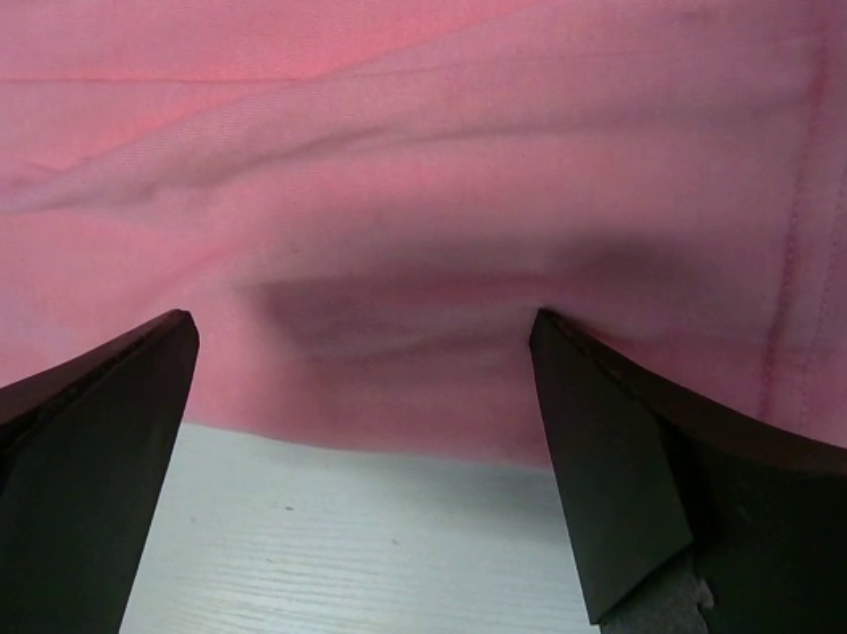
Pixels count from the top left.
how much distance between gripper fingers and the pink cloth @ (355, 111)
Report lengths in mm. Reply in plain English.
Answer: The pink cloth is located 51 millimetres from the end effector's fingertips.
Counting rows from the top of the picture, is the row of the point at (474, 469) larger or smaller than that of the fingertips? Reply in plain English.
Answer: The row number is larger for the point at (474, 469).
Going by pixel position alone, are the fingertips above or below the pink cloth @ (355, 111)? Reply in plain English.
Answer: In the image, the fingertips are below the pink cloth @ (355, 111).
